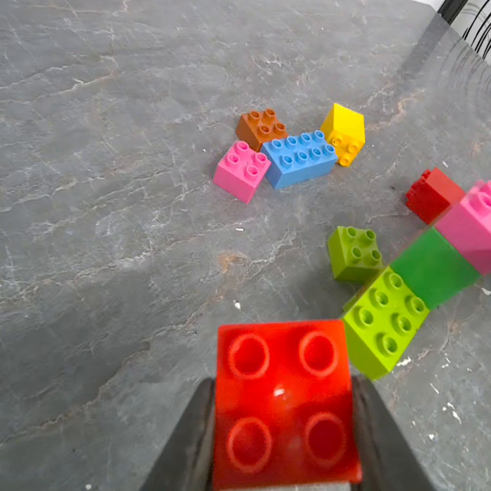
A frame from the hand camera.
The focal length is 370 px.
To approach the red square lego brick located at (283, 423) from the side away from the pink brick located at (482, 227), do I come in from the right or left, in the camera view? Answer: left
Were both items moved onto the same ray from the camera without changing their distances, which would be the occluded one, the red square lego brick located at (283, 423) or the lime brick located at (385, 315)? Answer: the lime brick
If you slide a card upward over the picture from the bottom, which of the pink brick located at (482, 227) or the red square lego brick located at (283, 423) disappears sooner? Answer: the red square lego brick
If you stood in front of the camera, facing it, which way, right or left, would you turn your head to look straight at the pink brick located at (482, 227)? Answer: left
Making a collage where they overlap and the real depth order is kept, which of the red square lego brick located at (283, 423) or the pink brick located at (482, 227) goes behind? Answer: the pink brick
